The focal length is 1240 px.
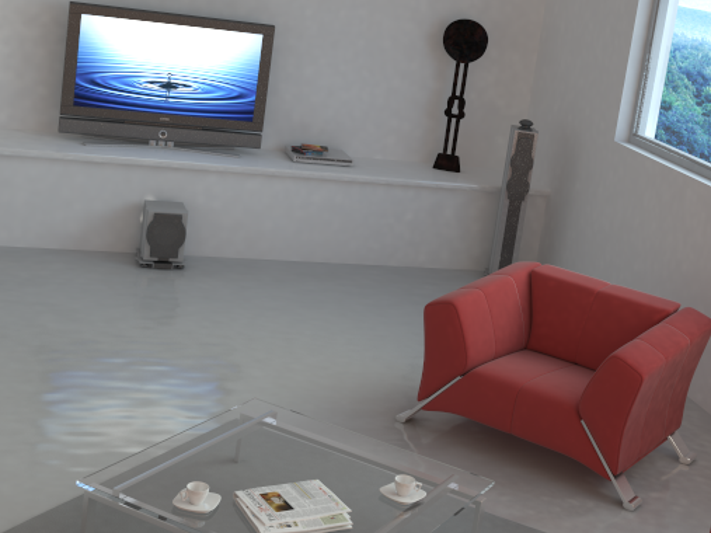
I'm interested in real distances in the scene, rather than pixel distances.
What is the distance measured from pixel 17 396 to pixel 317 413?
1.40 metres

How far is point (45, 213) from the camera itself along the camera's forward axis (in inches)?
323

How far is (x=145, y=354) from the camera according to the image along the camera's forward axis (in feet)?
21.9

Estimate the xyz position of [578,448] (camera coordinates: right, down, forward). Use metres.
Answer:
(1.01, 0.82, 5.62)

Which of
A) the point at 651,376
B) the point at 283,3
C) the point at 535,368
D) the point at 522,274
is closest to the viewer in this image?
the point at 651,376

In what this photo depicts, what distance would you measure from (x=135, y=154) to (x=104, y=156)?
8.7 inches

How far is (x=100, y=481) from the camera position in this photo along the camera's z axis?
15.1ft

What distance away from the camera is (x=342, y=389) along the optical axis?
6539mm

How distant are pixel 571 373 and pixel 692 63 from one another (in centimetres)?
242

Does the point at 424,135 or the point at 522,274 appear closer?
the point at 522,274

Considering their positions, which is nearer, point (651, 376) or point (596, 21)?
point (651, 376)

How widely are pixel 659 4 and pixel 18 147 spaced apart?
4183 mm

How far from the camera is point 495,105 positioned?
9391 millimetres

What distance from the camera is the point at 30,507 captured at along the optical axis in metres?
4.99

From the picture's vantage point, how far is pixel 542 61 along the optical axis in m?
9.25

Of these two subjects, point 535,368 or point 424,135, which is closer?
point 535,368

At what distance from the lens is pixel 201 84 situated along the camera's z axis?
8.56 m

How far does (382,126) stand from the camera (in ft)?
30.3

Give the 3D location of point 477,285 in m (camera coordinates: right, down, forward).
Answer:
(0.61, 0.09, 6.19)

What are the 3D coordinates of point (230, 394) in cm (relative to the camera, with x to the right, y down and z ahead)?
(-61, 63, 629)

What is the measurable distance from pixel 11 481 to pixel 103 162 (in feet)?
11.0

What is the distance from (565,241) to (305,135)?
205 cm

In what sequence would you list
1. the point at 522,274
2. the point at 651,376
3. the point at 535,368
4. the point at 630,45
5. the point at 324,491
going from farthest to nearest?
the point at 630,45
the point at 522,274
the point at 535,368
the point at 651,376
the point at 324,491
